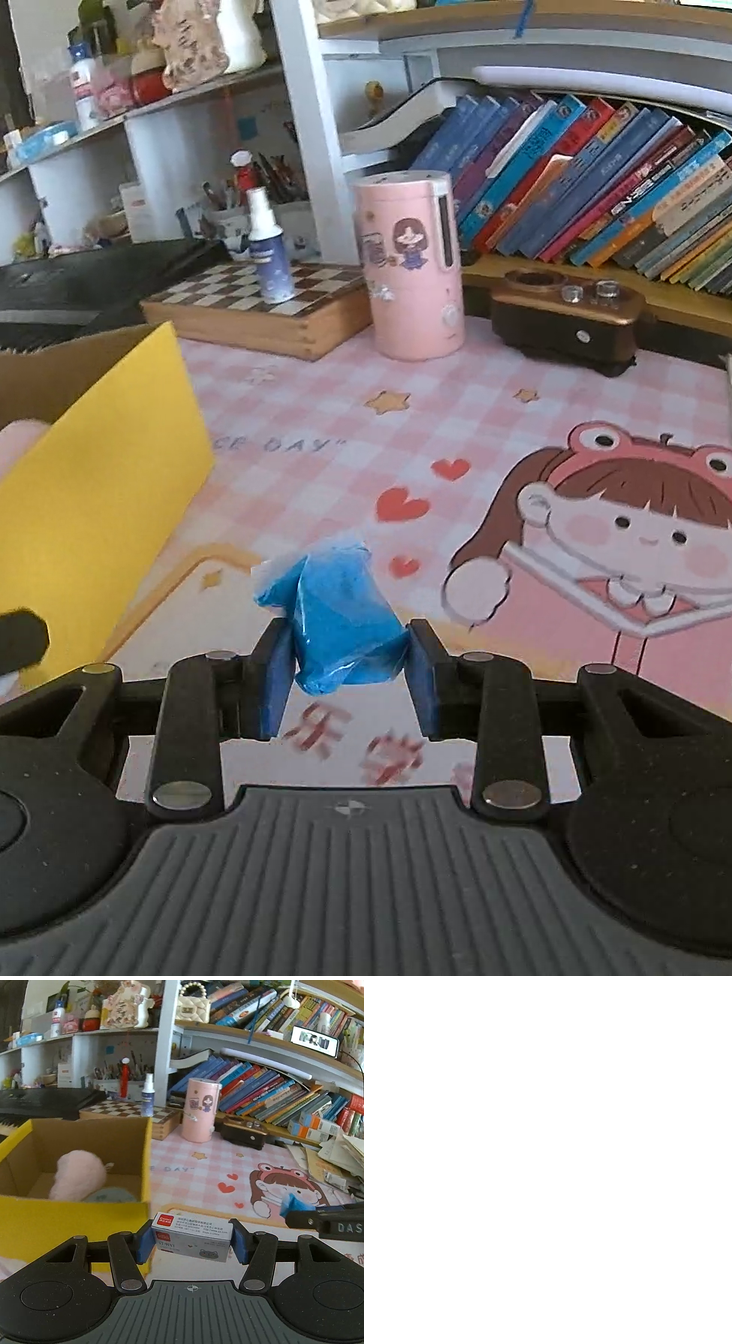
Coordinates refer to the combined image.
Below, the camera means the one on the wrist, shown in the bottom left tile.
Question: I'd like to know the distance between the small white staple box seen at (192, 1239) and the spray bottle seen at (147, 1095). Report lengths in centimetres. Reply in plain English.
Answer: Measured in 3D, the distance from the small white staple box seen at (192, 1239) to the spray bottle seen at (147, 1095) is 45.7 cm.

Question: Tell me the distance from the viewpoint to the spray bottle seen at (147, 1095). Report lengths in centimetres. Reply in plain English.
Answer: The camera sees the spray bottle seen at (147, 1095) at a depth of 51.1 cm.

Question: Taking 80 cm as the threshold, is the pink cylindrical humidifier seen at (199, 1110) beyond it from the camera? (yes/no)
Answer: no

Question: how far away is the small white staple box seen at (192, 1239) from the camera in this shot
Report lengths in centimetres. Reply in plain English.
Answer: Looking through the camera, the small white staple box seen at (192, 1239) is about 12.0 cm away.

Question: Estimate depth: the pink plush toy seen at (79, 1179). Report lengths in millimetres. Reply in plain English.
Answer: Measured from the camera, the pink plush toy seen at (79, 1179) is 261 mm away.

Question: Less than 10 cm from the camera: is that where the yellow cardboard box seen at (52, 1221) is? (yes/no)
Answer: no

